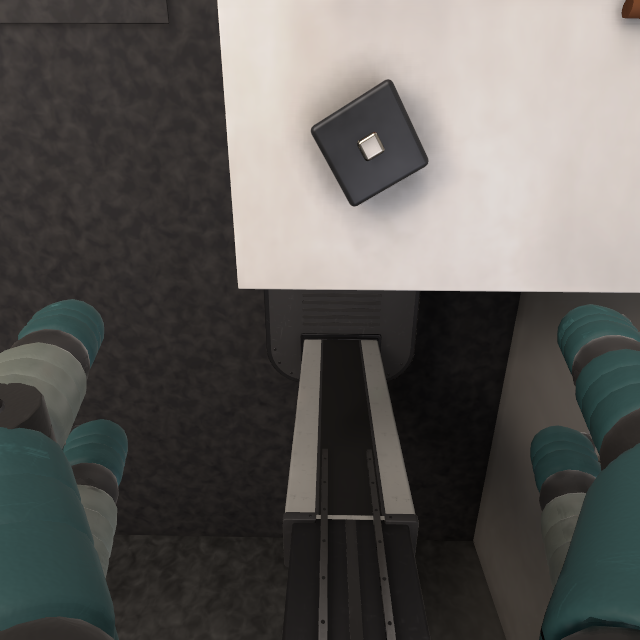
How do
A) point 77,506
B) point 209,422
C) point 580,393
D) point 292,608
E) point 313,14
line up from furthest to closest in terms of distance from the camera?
point 209,422, point 292,608, point 313,14, point 580,393, point 77,506

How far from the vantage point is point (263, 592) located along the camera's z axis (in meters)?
1.766

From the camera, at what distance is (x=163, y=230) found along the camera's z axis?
145.9 cm

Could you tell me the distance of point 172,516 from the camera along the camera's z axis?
6.431ft

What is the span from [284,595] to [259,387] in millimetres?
812

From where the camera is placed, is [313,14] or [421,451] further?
[421,451]

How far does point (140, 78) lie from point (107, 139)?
201 millimetres

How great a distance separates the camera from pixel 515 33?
1.479ft

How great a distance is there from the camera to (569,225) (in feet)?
1.725

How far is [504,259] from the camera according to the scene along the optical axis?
0.543m

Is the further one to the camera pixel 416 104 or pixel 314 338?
pixel 314 338

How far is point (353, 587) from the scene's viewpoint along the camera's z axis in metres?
0.621

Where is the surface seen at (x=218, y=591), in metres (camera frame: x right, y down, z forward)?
(-0.391, 1.046, 1.770)

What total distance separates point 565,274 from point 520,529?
1261 millimetres

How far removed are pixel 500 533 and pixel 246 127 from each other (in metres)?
1.707

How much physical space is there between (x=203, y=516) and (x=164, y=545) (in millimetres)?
208

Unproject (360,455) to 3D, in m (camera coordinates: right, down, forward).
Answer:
(0.076, 0.254, 0.861)

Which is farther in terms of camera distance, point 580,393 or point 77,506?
point 580,393

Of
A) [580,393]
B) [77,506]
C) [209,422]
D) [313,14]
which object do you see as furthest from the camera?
[209,422]

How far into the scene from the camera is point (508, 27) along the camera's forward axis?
0.449m

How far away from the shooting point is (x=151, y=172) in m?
1.388

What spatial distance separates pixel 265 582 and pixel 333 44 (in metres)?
1.890

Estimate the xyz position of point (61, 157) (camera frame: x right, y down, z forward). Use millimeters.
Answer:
(-774, -487, 1375)
